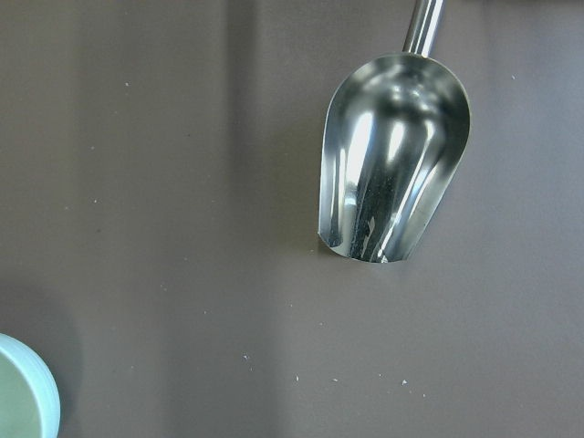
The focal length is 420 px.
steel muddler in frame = Nope
